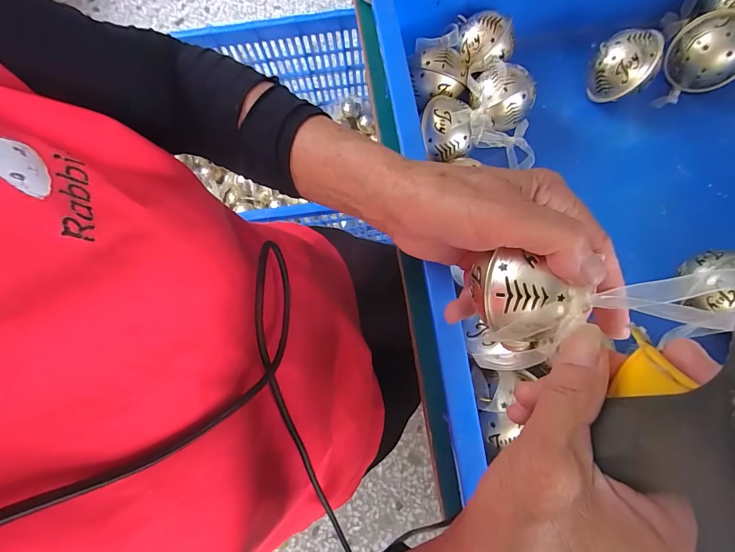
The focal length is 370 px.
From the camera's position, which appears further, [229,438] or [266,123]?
[266,123]

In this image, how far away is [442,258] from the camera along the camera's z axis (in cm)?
21.9

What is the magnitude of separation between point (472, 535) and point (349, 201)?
170 mm

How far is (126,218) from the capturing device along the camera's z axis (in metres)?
0.177

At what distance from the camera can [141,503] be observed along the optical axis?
0.498 feet

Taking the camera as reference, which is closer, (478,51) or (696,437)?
(696,437)

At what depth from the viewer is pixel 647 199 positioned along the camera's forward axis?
337 mm

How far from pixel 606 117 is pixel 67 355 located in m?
0.438

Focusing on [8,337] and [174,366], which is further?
[174,366]

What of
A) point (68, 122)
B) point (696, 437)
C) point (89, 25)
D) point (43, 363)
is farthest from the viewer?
point (89, 25)

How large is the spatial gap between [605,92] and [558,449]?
32.4 centimetres

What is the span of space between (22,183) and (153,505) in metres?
0.141

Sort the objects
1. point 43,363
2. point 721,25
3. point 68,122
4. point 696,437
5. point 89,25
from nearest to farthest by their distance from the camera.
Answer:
1. point 696,437
2. point 43,363
3. point 68,122
4. point 89,25
5. point 721,25

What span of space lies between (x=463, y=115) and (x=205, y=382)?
0.859 ft

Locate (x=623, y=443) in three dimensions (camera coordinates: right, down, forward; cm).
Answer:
(8.9, 5.8, 12.8)

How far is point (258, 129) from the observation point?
0.766 ft

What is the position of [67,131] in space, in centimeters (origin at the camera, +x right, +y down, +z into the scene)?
(-14.4, -6.9, 17.6)

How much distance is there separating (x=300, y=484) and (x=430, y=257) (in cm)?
20.8

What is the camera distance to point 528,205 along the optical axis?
6.34 inches

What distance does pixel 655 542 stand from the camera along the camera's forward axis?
115 mm

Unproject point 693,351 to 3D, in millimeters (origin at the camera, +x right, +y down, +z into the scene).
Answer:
(121, 28, 137)

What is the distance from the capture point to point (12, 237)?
0.136 meters

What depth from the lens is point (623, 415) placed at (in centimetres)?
13.4
